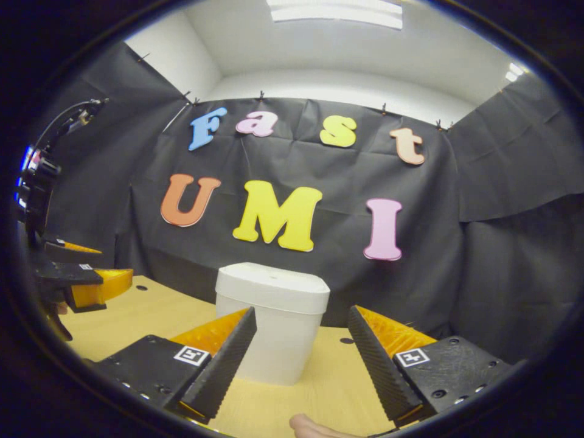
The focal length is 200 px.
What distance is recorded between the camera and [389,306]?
0.676 metres

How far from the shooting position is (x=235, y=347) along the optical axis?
0.298 feet

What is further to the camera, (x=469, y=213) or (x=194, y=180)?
(x=194, y=180)

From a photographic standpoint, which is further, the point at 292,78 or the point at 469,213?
the point at 292,78

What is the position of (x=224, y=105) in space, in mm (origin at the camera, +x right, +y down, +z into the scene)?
(-464, -863, 1039)

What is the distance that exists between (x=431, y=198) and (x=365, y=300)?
2.010ft

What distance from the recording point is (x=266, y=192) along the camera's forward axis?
862mm

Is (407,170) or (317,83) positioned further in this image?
(317,83)

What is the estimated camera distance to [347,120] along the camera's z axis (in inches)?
36.61

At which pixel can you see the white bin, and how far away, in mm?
(272, 322), 280 mm

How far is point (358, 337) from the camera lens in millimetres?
108

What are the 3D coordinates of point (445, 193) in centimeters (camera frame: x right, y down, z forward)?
(74.5, -15.4, 72.7)

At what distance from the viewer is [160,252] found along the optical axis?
800mm

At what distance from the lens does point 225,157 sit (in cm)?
93.4

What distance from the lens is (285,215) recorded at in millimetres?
828

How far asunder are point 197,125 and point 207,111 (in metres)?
0.151

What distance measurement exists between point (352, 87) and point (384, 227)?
1130 millimetres

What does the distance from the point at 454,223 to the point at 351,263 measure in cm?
56.0
